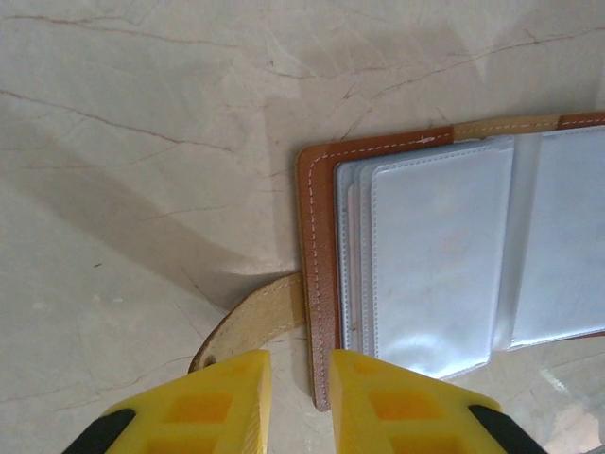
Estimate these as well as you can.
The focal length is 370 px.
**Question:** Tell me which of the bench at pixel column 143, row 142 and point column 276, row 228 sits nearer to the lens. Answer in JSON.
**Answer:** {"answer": "bench at pixel column 143, row 142"}

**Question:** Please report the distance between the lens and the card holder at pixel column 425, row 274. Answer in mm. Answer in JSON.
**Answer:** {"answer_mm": 134}

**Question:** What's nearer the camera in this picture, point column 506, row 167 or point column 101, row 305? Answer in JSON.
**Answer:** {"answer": "point column 101, row 305"}

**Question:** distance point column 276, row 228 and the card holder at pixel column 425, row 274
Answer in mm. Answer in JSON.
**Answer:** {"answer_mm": 58}

